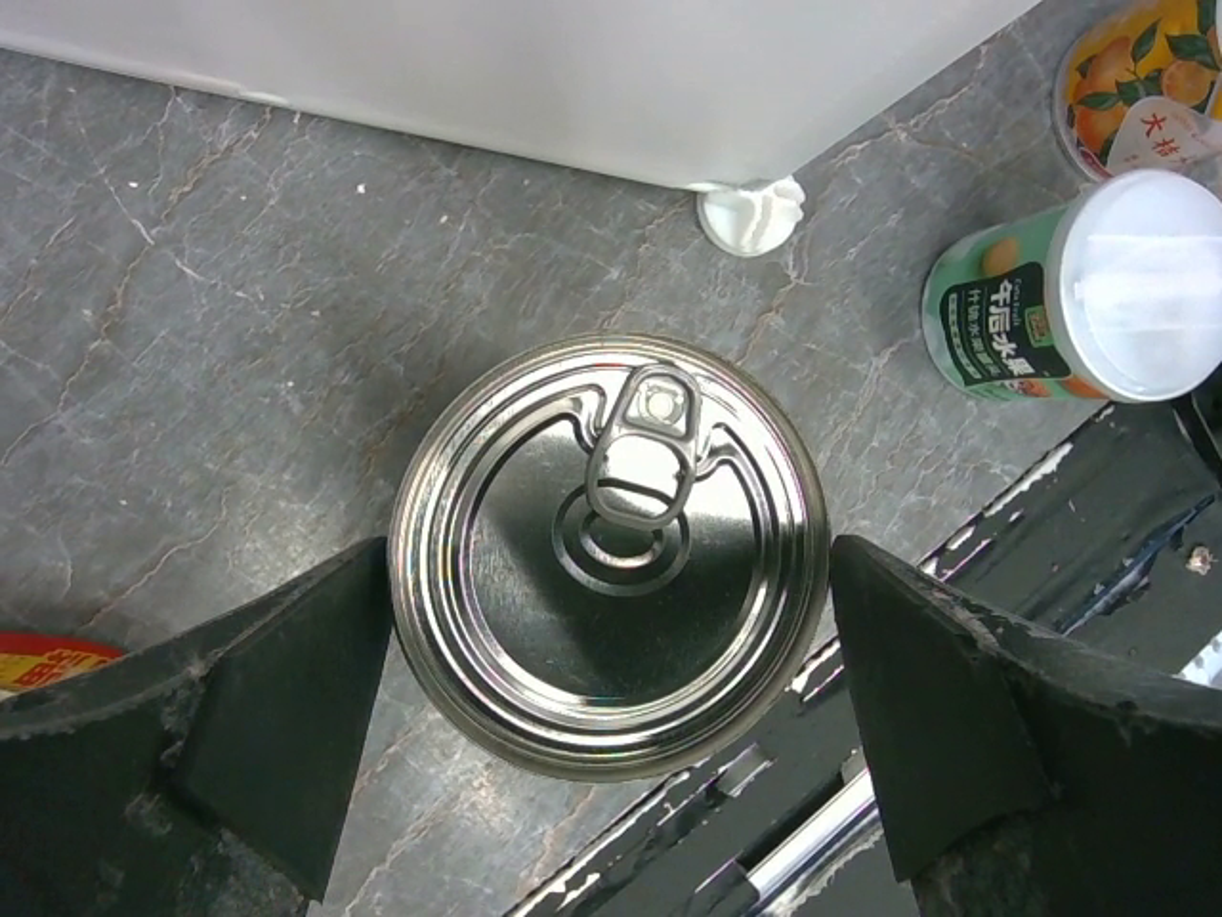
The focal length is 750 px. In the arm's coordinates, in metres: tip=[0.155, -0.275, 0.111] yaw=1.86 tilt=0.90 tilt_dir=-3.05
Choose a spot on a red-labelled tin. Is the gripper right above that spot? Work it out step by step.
Red-labelled tin: at (35, 663)
Going straight down, the gripper lands at: (611, 553)
Gap right in the picture ≈ -0.136 m
Gap up in the picture ≈ -0.035 m
Picture right, in the arm's axes = (cos(yaw), sin(yaw)) = (cos(1.86), sin(1.86)) = (-0.285, 0.958)
Picture up, in the arm's axes = (-sin(yaw), cos(yaw)) = (-0.958, -0.285)
Move = gap right · picture right + gap up · picture up = -0.136 · (-0.285, 0.958) + (-0.035) · (-0.958, -0.285) = (0.072, -0.120) m
Goal = tip + move = (0.155, -0.275) + (0.072, -0.120) = (0.227, -0.395) m
Distance to move = √(0.072² + (-0.120)²) = 0.140 m
Lined up (within 0.02 m)? 0.140 ≥ 0.02, so no
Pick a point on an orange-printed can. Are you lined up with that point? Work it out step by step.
Orange-printed can: at (1146, 81)
Going straight down, the gripper lands at: (611, 553)
Gap right in the picture ≈ 0.202 m
Gap up in the picture ≈ 0.147 m
Picture right, in the arm's axes = (cos(yaw), sin(yaw)) = (cos(1.86), sin(1.86)) = (-0.285, 0.958)
Picture up, in the arm's axes = (-sin(yaw), cos(yaw)) = (-0.958, -0.285)
Move = gap right · picture right + gap up · picture up = 0.202 · (-0.285, 0.958) + 0.147 · (-0.958, -0.285) = (-0.198, 0.152) m
Goal = tip + move = (0.155, -0.275) + (-0.198, 0.152) = (-0.043, -0.123) m
Distance to move = √((-0.198)² + 0.152²) = 0.250 m
Lined up (within 0.02 m)? 0.250 ≥ 0.02, so no
